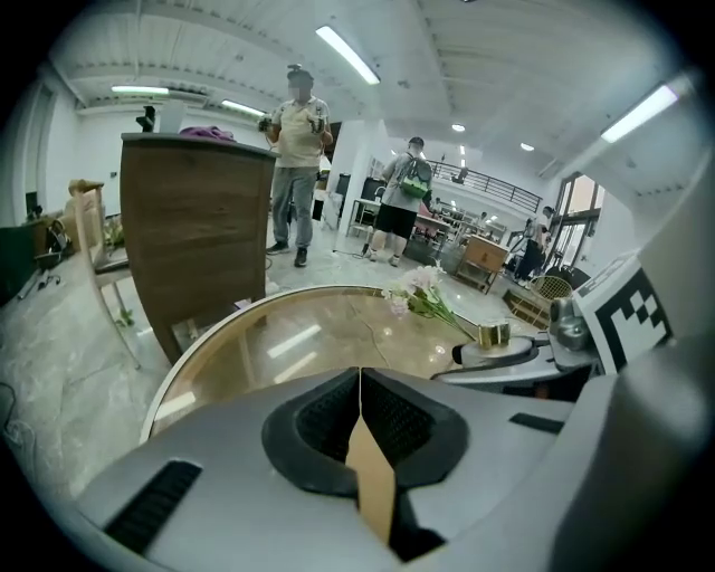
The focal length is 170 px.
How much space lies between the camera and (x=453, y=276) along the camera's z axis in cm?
267.5

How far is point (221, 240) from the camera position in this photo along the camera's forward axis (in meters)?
0.445

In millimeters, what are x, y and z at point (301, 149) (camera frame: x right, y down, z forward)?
(-480, -1128, 1135)

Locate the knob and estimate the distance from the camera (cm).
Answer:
[492,332], 12.7 cm

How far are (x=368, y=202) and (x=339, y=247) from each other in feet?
3.959

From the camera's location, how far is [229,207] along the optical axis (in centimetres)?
42.1

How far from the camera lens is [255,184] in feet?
1.498

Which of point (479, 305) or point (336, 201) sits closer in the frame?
point (479, 305)

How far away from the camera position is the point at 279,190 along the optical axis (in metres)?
1.327

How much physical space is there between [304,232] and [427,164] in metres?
1.551

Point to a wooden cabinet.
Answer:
[197, 222]

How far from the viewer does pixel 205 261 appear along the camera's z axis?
42.1cm

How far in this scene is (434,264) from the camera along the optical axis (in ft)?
9.233

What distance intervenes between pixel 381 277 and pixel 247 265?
136.1cm

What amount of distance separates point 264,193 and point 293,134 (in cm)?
108.6

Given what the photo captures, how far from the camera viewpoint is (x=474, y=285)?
8.283 ft

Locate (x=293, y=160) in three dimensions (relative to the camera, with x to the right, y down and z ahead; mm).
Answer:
(-552, -1050, 1175)

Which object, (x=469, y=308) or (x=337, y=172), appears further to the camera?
(x=337, y=172)

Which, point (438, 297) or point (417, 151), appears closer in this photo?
point (438, 297)
